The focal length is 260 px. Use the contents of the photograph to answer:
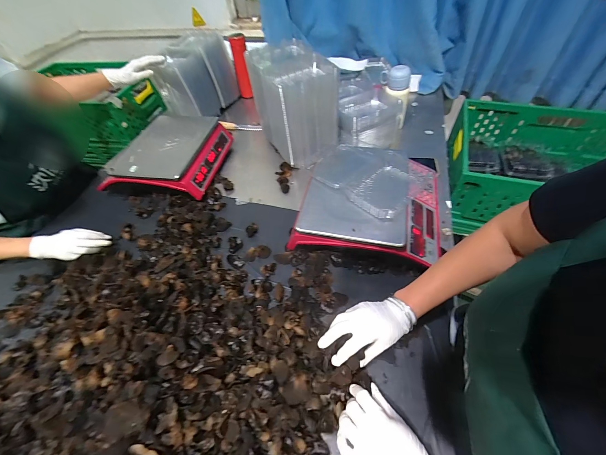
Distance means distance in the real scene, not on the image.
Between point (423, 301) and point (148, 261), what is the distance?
0.616 metres

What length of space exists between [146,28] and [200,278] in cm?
199.8

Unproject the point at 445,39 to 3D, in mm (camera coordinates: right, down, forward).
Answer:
(560, -739, 1040)

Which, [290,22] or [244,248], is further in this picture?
[290,22]

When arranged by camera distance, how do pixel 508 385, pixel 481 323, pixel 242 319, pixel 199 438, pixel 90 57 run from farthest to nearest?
pixel 90 57, pixel 242 319, pixel 199 438, pixel 481 323, pixel 508 385

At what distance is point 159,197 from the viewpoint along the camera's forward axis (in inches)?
31.51

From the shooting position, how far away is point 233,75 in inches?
46.53

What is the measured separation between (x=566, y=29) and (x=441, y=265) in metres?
1.087

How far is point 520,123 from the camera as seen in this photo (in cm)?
88.5

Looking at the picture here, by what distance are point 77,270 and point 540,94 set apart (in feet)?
5.456

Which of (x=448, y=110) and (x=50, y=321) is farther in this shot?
(x=448, y=110)

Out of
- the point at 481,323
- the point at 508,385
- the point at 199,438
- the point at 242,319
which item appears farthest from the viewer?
the point at 242,319

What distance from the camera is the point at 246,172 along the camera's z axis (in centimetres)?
84.8

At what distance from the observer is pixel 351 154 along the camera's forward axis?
67.7 cm

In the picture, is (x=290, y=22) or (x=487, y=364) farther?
(x=290, y=22)

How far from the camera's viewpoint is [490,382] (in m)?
0.232

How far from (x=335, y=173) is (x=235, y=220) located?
0.975ft

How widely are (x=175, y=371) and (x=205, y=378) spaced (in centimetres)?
5.0

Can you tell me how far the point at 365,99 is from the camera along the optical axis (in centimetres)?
82.9

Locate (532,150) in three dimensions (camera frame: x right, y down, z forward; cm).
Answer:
(80.2, -26.7, 92.2)

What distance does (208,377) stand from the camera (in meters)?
0.419

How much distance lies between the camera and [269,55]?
0.809m

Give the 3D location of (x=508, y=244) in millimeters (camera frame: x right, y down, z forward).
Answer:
(299, 25, 384)
